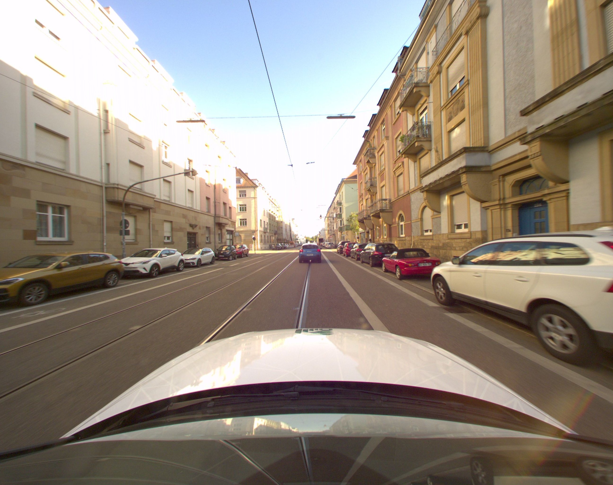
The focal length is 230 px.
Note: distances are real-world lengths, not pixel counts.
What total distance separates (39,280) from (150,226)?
11.2 meters

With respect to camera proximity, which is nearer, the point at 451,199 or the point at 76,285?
the point at 76,285

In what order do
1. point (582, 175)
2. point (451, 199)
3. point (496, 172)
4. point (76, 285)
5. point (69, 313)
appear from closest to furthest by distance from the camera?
point (69, 313)
point (582, 175)
point (76, 285)
point (496, 172)
point (451, 199)

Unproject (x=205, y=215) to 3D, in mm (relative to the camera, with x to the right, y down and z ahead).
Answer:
(-12333, -2904, 26773)

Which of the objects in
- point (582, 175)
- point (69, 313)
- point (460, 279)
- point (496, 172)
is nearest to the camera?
point (460, 279)

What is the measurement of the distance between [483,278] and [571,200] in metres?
4.73

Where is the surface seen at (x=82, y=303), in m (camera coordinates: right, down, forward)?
(-6.68, 1.81, 6.72)

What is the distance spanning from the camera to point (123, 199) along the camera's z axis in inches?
572

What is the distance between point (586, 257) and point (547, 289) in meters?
0.57

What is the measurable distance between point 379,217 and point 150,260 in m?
20.5

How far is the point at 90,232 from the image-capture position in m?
13.0

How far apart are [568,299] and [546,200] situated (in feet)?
21.9

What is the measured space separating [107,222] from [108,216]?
362 millimetres

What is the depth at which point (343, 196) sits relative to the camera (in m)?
55.2

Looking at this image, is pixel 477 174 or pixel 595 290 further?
pixel 477 174

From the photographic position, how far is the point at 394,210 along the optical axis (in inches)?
819

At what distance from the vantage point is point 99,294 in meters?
8.07

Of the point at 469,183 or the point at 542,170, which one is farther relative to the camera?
the point at 469,183

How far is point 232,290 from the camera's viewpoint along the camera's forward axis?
767 cm

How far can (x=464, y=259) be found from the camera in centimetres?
502

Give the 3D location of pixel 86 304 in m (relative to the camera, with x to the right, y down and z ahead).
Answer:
(-6.44, 1.79, 6.59)

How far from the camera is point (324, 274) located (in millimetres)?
10836

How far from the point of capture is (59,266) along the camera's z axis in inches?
305
